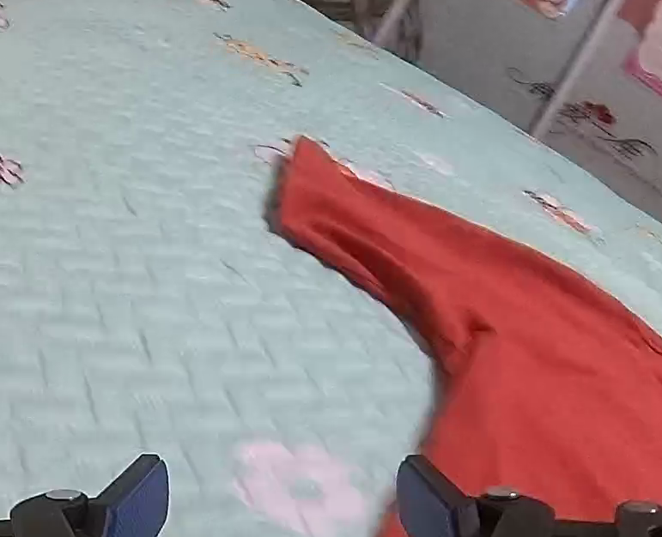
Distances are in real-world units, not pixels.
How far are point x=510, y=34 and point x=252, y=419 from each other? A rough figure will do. 2.28 m
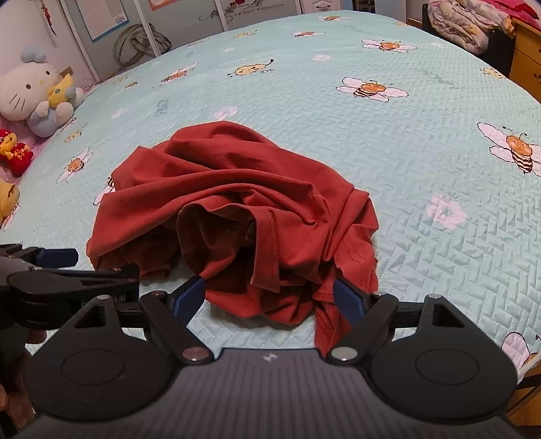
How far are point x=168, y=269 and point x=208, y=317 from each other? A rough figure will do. 0.08 m
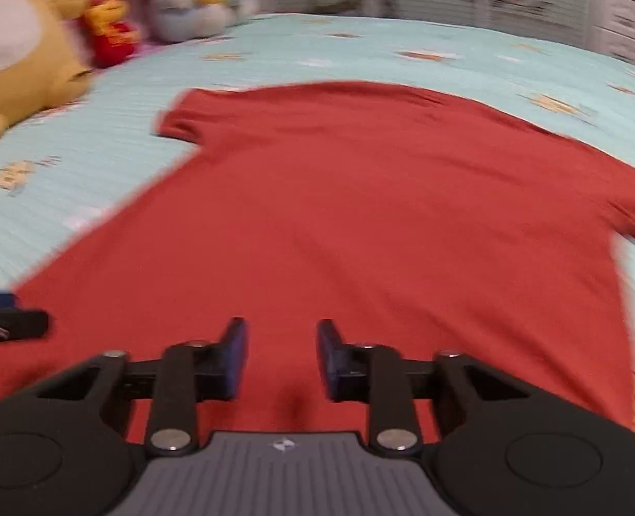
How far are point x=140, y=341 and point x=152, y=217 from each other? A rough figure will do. 0.13 m
